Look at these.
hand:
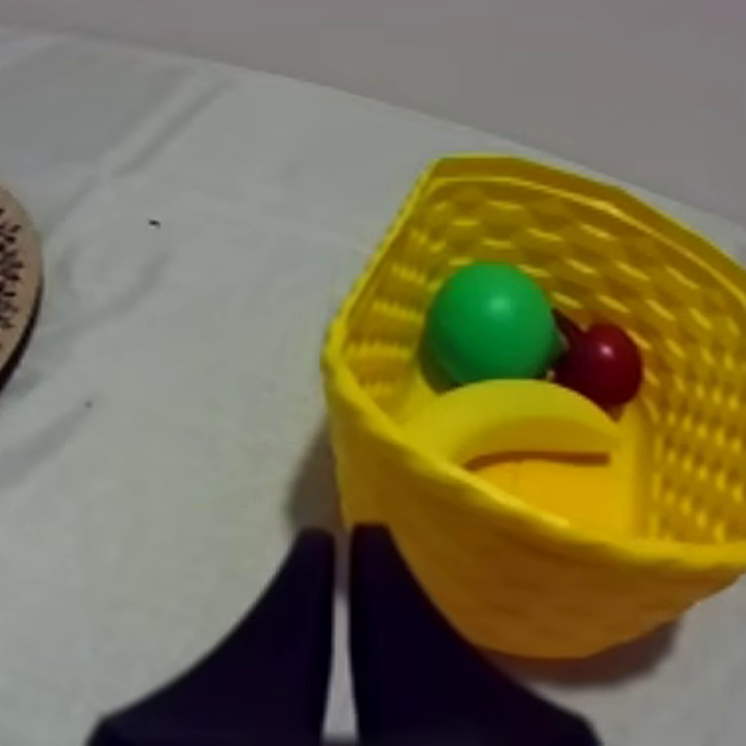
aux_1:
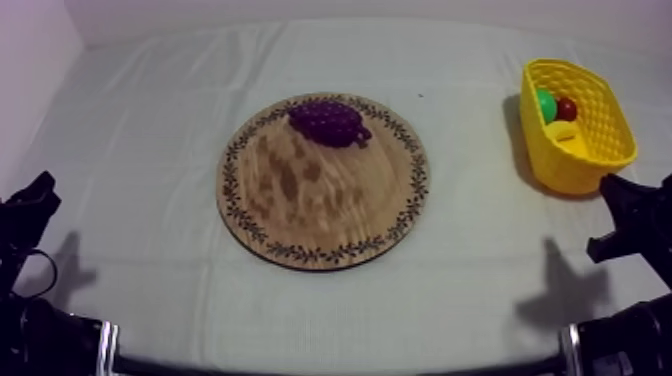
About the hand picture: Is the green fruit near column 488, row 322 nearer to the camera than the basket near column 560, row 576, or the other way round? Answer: basket
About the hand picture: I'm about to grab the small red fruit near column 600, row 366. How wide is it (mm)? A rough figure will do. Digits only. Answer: 41
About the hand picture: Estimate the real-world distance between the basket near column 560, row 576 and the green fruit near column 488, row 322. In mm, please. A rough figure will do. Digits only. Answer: 156
